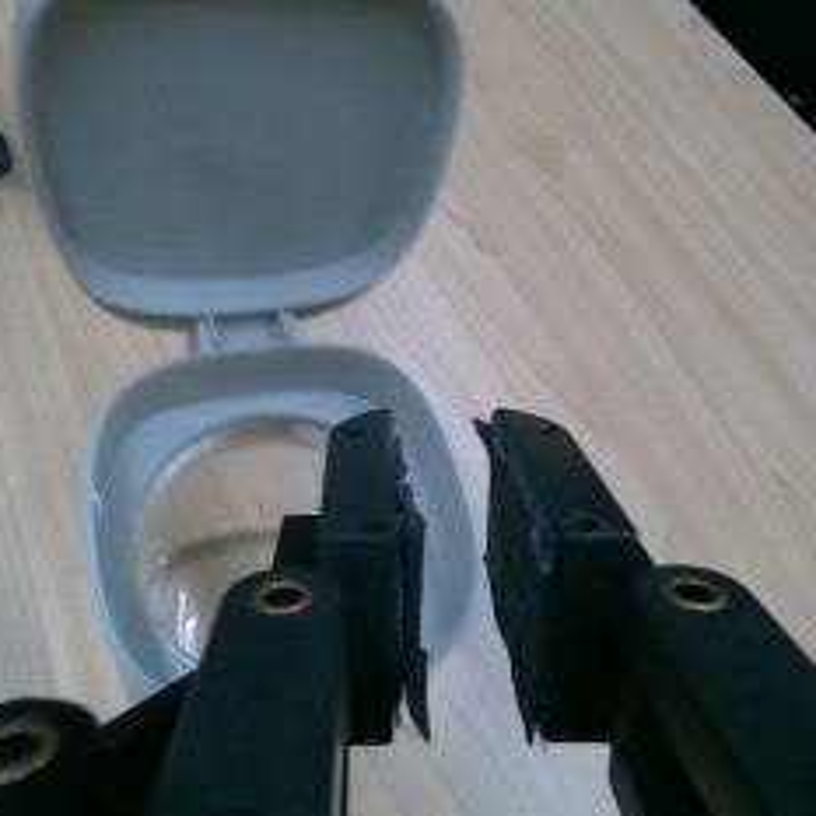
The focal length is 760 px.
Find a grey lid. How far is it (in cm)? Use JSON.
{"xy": [239, 120], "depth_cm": 14.4}
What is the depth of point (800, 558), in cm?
29.2
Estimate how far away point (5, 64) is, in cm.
34.0
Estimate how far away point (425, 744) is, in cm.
23.1
